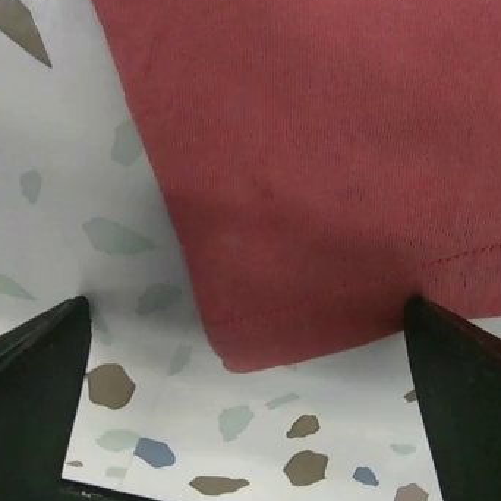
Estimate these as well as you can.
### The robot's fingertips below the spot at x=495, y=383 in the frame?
no

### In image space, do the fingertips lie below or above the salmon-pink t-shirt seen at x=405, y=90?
below

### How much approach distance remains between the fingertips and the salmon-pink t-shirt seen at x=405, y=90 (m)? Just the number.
0.018

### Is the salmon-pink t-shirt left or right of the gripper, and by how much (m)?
right: 0.033

